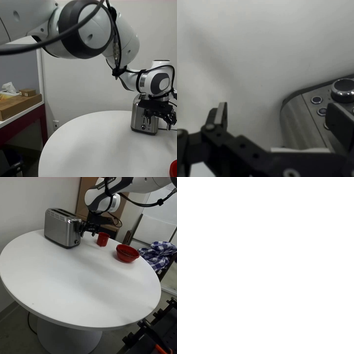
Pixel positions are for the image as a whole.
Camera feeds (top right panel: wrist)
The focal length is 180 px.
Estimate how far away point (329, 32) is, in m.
0.198
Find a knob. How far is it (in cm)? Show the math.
Pixel: (345, 90)
Edges: (346, 78), (346, 103)
Size in the image = 103 - 78 = 25 px
Physical size ≈ 2.6 cm
Depth = focal length · physical size / size in the image = 180 · 2.6 / 25 = 18.7 cm
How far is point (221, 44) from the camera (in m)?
0.212
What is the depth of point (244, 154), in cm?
8.4
